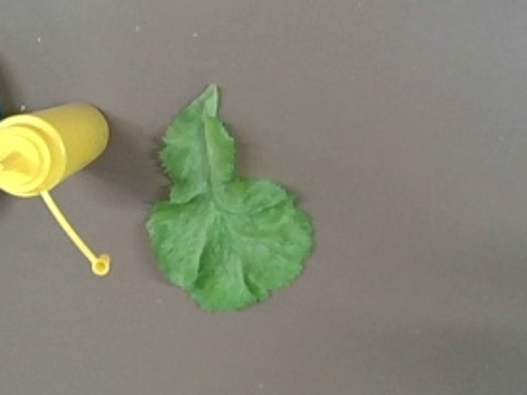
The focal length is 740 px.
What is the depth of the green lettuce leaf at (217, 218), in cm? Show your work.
True size ≈ 14.1 cm
Endpoints: (163, 143), (271, 292)
Apparent size = √((271 − 163)² + (292 − 143)²) = 184 px
Distance = focal length × true size ÷ apparent size = 740 × 14.1 ÷ 184 = 56.7 cm
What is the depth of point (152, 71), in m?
0.555
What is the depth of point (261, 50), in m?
0.552
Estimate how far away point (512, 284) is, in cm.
57.6
